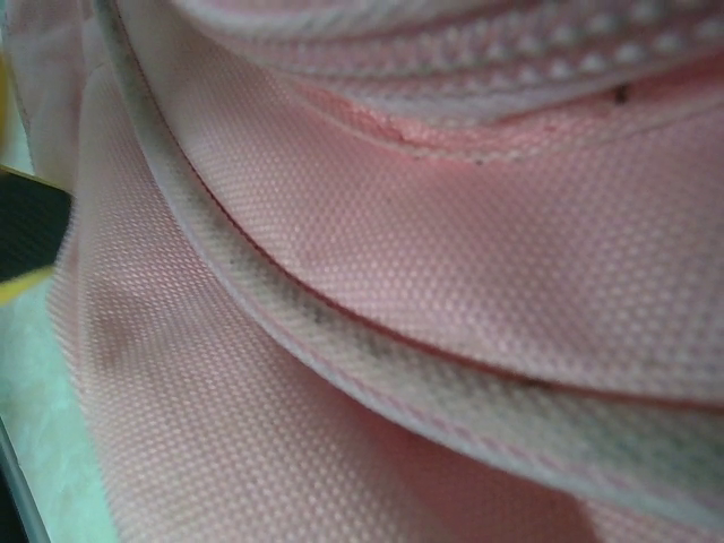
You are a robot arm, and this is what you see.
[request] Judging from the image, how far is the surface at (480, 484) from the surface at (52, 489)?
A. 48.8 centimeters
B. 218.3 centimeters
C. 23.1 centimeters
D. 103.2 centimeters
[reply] C.
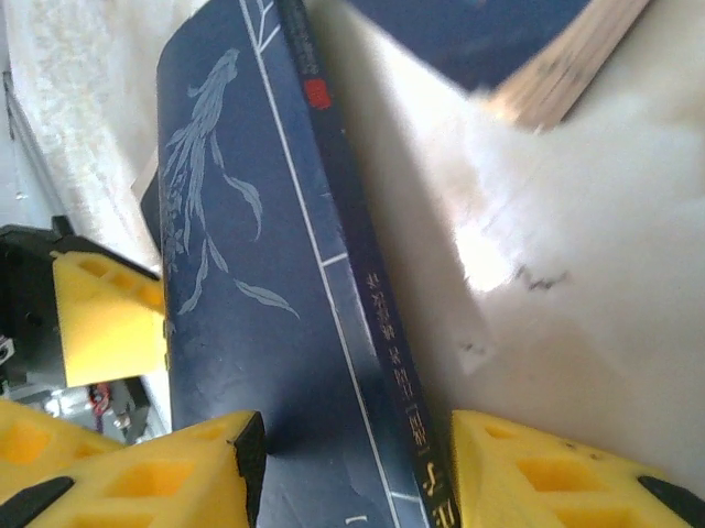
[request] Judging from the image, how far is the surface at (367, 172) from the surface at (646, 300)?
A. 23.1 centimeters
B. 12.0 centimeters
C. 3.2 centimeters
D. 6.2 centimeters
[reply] D.
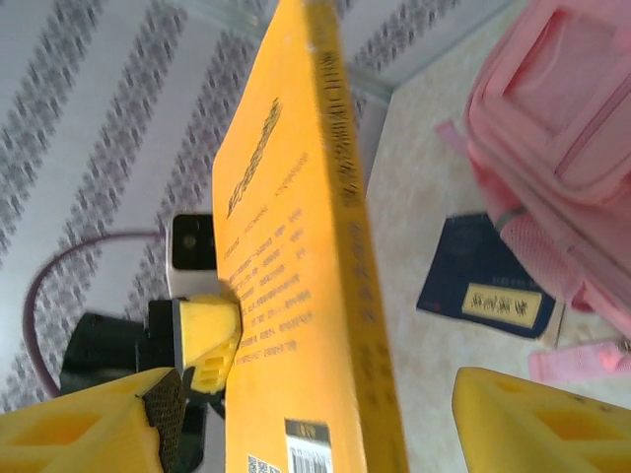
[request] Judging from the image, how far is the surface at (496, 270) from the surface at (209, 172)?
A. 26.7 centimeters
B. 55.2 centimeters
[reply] B.
